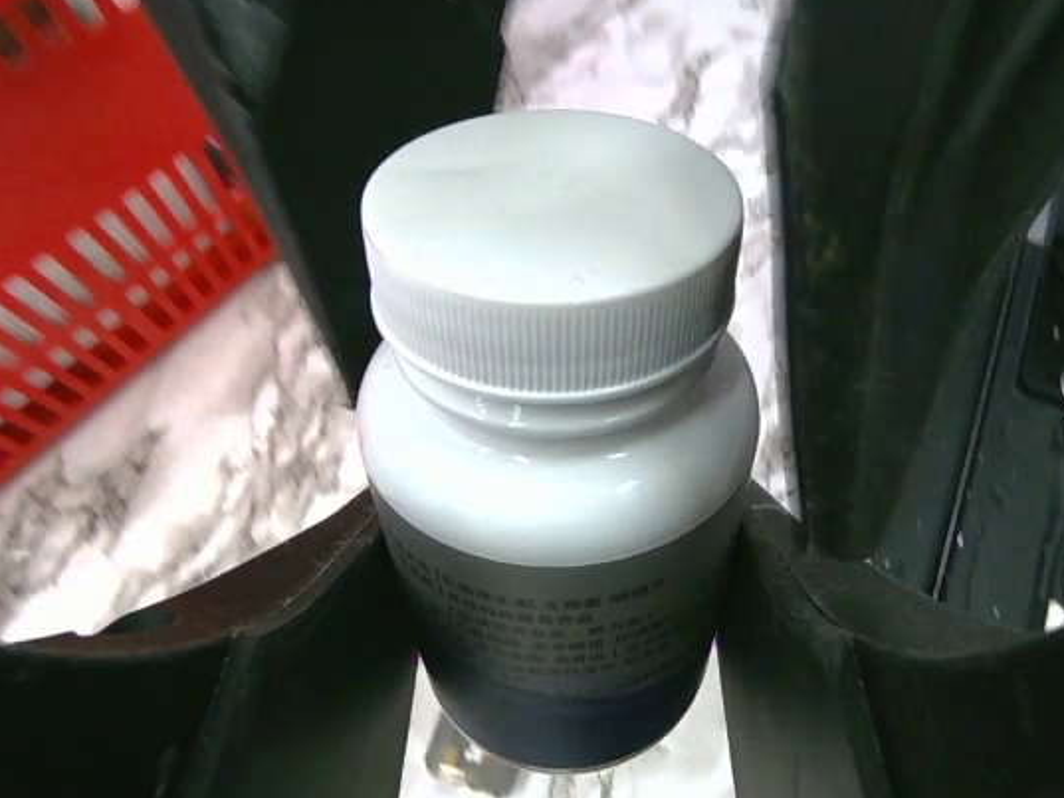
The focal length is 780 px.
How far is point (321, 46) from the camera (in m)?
0.098
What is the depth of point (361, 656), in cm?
10.0
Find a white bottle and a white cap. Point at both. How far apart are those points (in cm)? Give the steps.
White bottle: at (557, 406), depth ≈ 7.5 cm
White cap: at (553, 248), depth ≈ 7.1 cm
Gap in the image plane ≈ 1.5 cm
Depth gap = 7.5 − 7.1 = 0.4 cm
Straight-line distance = √(gap in the image plane² + depth gap²) = √(1.5² + 0.4²) = 1.6 cm
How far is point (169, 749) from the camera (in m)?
0.057
